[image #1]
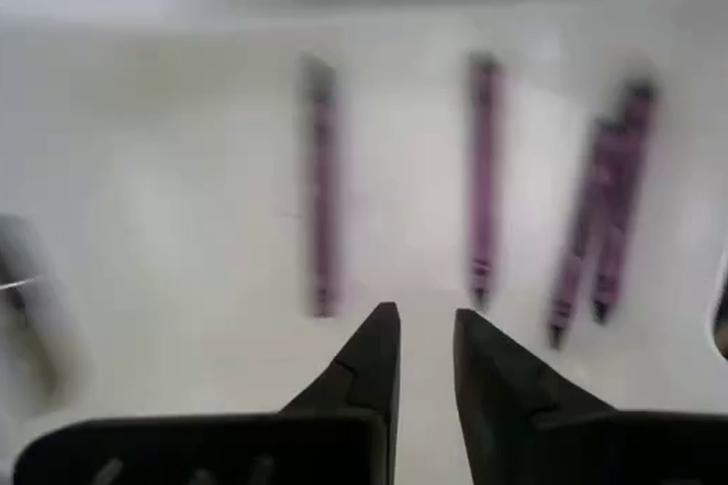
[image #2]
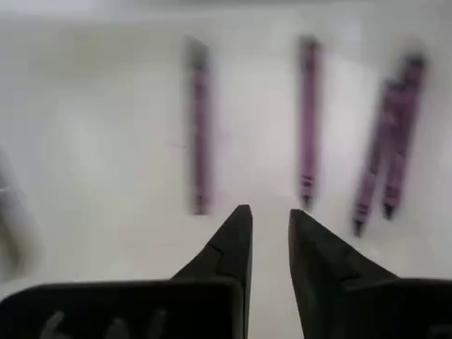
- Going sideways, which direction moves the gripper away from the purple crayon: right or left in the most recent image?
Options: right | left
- left
